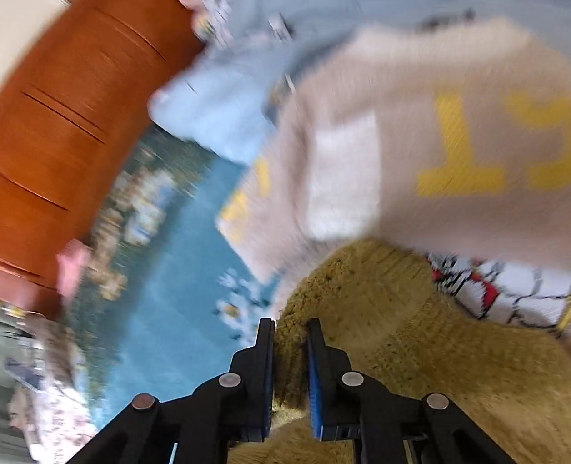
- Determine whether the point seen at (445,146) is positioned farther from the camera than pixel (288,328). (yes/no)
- Yes
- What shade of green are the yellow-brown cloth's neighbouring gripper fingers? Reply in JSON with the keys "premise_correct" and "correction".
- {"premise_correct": false, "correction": "The gripper fingers are black, not green."}
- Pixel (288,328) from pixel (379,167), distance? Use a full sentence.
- The distance from pixel (288,328) to pixel (379,167) is 11.5 cm.
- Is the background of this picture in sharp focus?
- No, the background is quite blurry, especially toward the left side.
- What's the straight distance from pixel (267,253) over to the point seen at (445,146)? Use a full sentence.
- The distance from pixel (267,253) to the point seen at (445,146) is 21.2 cm.
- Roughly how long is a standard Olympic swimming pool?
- 50 metres
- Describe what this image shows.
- A black gripper reaches toward a mustard-brown piece of fabric on a pile of clothes or cloths, with a blue patterned surface and a brown wooden object to the left.
